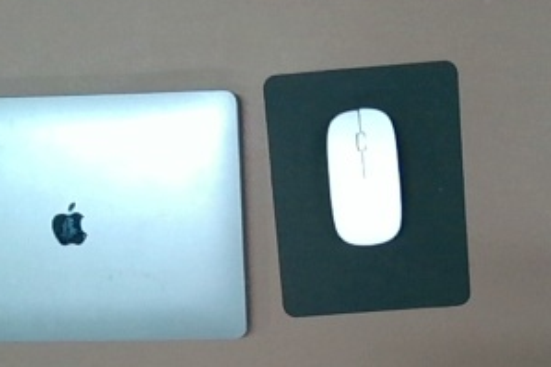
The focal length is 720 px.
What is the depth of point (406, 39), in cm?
59.6
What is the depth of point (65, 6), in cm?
59.8
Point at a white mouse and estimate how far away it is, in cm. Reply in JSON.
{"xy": [363, 146], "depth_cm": 59.3}
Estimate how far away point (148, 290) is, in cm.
62.7
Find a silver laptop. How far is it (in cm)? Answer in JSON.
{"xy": [69, 216], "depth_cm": 61.7}
